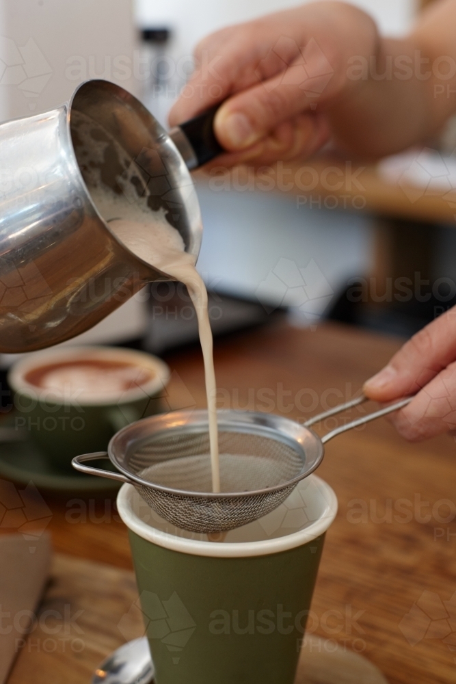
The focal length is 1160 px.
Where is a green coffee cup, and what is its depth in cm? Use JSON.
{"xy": [79, 410], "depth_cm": 61.6}
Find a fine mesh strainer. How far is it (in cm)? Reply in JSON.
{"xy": [242, 464], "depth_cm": 51.6}
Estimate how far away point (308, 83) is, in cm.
67.7
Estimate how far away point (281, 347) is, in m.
0.869
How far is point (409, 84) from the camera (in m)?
0.842
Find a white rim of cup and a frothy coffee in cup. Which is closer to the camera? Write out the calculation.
White rim of cup: at (228, 546), depth ~ 42.8 cm
Frothy coffee in cup: at (89, 377), depth ~ 67.4 cm
Compare the depths: 42.8 < 67.4
Closer: white rim of cup
